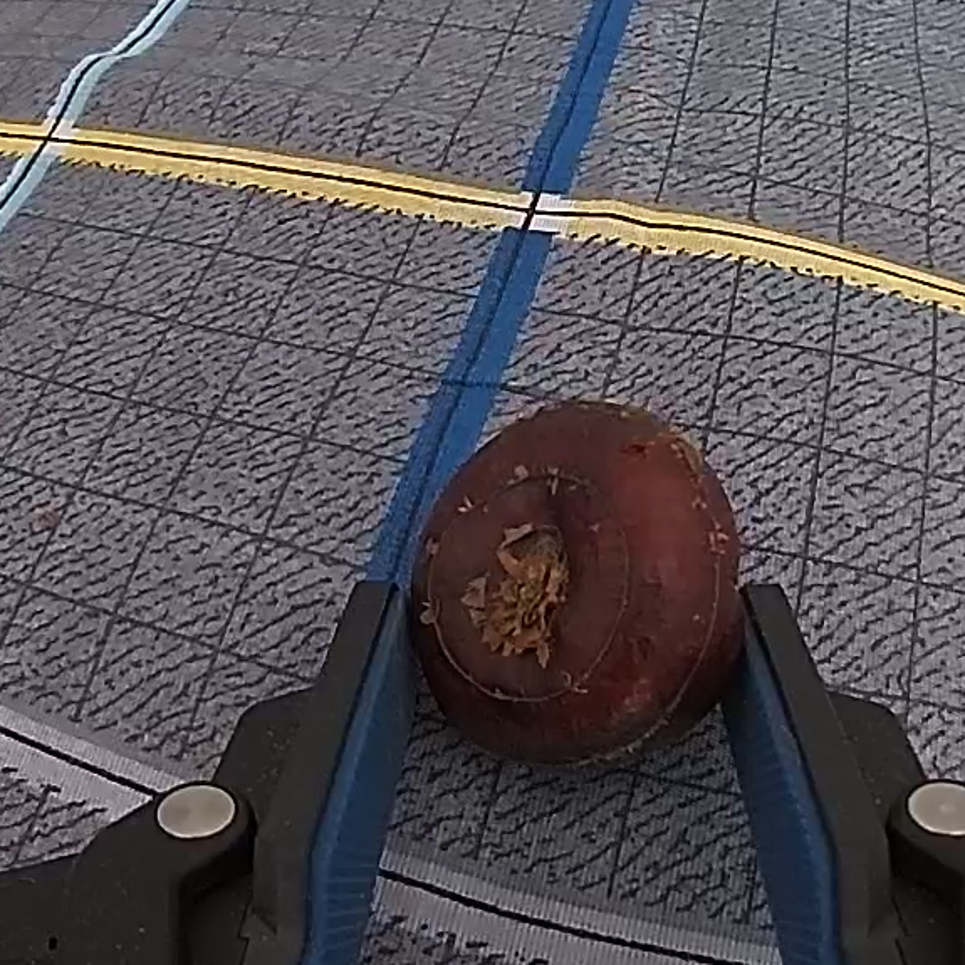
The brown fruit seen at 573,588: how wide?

Around 3.6 cm

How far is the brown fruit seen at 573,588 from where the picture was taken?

Around 10.5 cm

